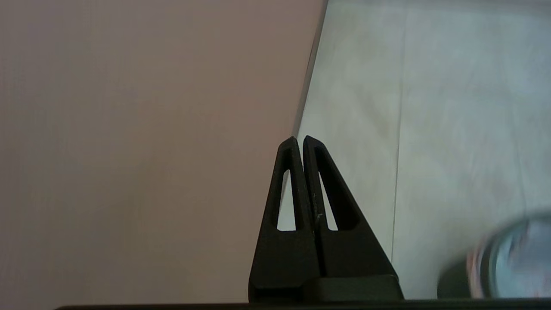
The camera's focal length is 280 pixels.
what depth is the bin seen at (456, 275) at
63.8 centimeters.

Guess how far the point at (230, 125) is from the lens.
54.1 centimeters.

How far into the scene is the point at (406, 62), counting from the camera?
96.5 centimeters.

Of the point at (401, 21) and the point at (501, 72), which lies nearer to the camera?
The point at (501, 72).

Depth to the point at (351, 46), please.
103.3 centimeters.

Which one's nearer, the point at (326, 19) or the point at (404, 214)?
The point at (404, 214).

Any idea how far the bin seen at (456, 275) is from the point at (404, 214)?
17.2 centimeters.

